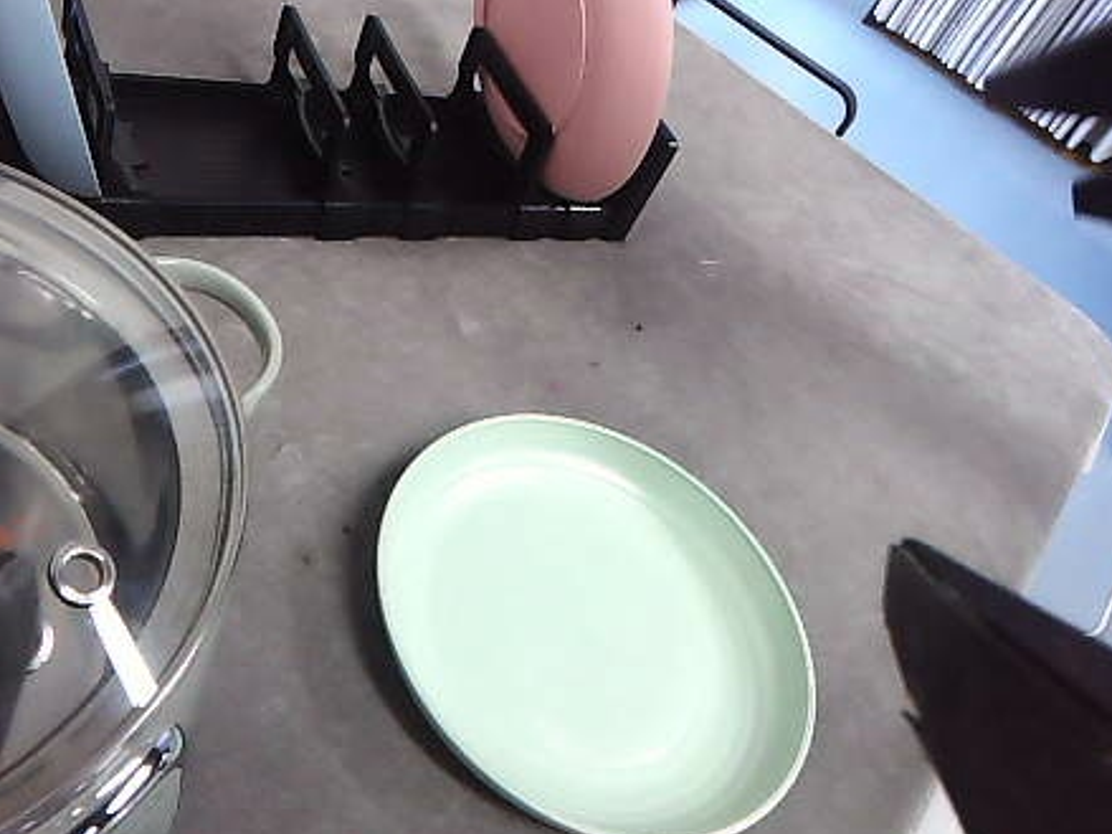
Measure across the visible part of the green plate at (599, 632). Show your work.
Actual span ≈ 20.2 cm
Opposite edges: (419, 456), (770, 808)
Span in pixels = √((770 - 419)² + (808 - 456)²) = 497 px
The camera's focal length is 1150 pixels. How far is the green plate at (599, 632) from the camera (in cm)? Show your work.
Depth = focal length · actual span / span in pixels = 1150 · 20.2 / 497 = 46.7 cm
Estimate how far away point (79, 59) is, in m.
0.582
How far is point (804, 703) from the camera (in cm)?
51.0
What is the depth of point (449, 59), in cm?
83.4
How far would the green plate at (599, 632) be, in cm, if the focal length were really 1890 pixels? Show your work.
Depth = focal length · actual span / span in pixels = 1890 · 20.2 / 497 = 76.8 cm
